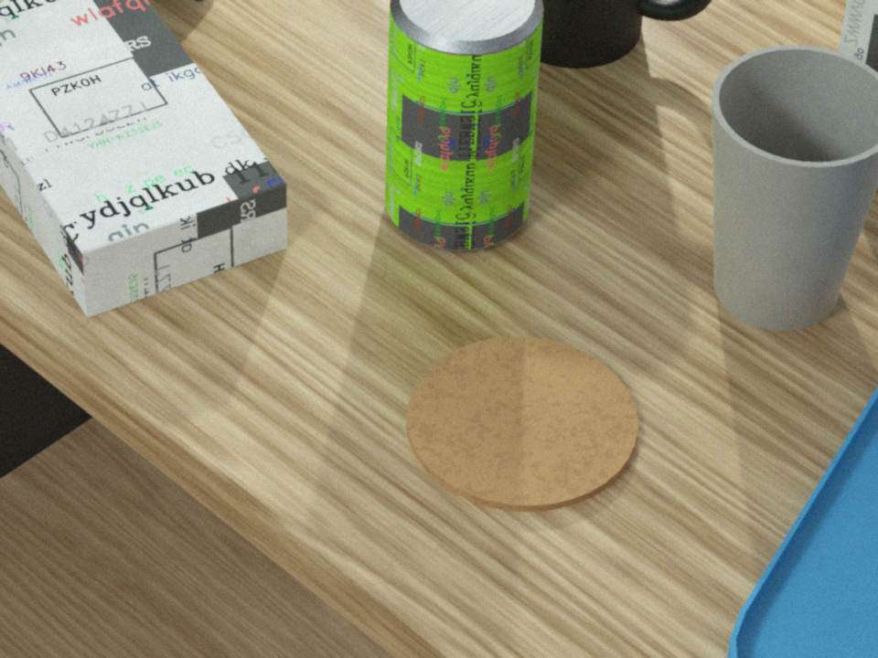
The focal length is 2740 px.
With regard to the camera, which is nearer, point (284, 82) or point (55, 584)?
point (284, 82)

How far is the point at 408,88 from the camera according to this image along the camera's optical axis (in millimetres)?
1180

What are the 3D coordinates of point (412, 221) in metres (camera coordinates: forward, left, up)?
(1.230, 0.012, 0.048)

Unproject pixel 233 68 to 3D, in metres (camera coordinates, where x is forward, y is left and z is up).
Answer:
(1.326, 0.099, 0.126)

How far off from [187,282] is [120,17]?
0.484ft

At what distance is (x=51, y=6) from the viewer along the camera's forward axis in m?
1.29

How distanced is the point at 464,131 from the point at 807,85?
0.494 feet

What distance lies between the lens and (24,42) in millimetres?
1272

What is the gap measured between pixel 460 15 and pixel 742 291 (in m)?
0.17

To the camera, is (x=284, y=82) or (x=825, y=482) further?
(x=284, y=82)

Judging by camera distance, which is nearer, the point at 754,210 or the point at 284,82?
the point at 754,210

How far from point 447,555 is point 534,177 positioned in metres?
0.23

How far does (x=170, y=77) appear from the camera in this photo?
1258mm

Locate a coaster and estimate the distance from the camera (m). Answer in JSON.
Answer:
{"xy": [521, 424], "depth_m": 1.159}

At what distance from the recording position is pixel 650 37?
4.439 feet

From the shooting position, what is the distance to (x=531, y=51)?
1.17 metres

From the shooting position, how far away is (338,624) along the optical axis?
194.6cm

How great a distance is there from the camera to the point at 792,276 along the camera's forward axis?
1.18 m
